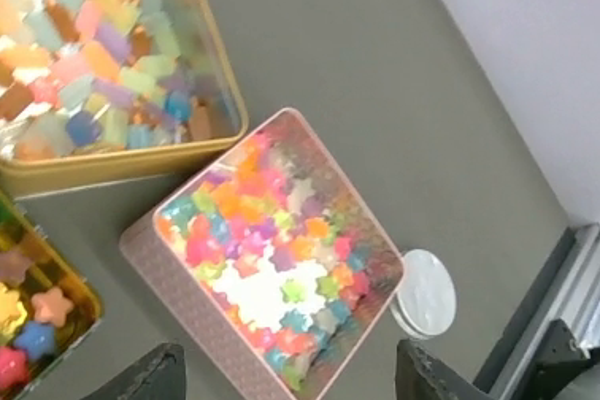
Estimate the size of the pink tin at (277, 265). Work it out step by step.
Real size ≈ 17.7 cm
Opposite edges: (202, 171), (350, 357)
Apparent size = √((350 − 202)² + (357 − 171)²) = 238 px
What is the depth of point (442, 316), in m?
0.60
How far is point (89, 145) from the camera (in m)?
0.41
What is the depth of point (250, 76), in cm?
53.6
